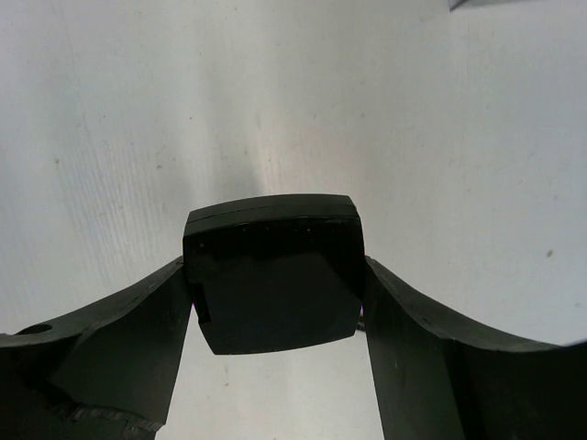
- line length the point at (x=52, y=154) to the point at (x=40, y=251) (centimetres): 7
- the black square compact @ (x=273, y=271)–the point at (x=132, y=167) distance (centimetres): 17
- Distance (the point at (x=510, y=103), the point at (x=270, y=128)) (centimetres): 21
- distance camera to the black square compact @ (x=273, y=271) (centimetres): 13
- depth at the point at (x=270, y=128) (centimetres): 27
